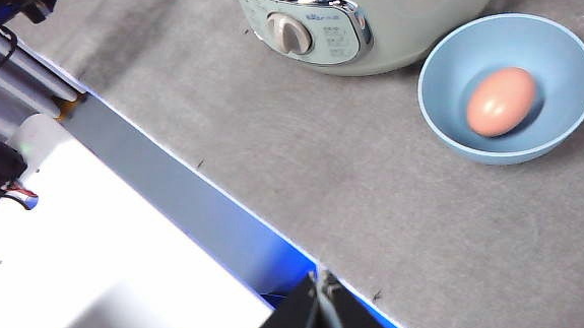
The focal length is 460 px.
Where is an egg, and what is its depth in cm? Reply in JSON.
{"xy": [501, 101], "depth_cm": 34.3}
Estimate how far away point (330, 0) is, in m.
0.33
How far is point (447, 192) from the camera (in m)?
0.37
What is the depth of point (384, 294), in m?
0.36
